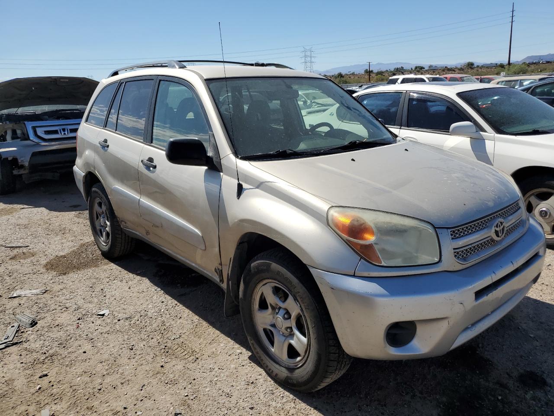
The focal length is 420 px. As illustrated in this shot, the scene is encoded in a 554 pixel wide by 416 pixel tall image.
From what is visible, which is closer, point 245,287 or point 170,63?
point 245,287

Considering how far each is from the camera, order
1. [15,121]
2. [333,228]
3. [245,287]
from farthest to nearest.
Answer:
[15,121] → [245,287] → [333,228]

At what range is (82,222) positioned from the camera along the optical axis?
5.97 meters

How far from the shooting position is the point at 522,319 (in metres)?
3.14

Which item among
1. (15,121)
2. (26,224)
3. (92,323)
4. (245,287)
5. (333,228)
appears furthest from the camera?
(15,121)

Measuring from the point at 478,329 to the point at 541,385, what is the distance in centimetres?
70

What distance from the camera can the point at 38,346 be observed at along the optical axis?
10.2 ft

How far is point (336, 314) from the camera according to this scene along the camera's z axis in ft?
6.83

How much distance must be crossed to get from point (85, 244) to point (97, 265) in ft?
2.42

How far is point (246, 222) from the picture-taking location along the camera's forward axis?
247 cm

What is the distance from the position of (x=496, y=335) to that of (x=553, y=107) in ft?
12.3

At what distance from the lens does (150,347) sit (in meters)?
3.02

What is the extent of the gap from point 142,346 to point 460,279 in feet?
7.20

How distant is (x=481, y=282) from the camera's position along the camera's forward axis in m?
2.12

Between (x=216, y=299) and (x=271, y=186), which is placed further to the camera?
(x=216, y=299)

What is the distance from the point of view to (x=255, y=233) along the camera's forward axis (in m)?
2.53

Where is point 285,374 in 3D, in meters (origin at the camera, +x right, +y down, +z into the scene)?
(0.05, 0.98, 2.48)

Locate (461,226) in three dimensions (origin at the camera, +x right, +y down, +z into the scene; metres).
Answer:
(0.96, 0.10, 2.20)

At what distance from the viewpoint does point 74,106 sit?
8531 millimetres

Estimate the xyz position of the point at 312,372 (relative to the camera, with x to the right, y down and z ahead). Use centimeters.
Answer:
(19, 89, 229)

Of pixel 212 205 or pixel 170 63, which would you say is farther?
pixel 170 63

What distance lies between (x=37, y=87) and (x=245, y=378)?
7258mm

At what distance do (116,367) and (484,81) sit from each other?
79.8 ft
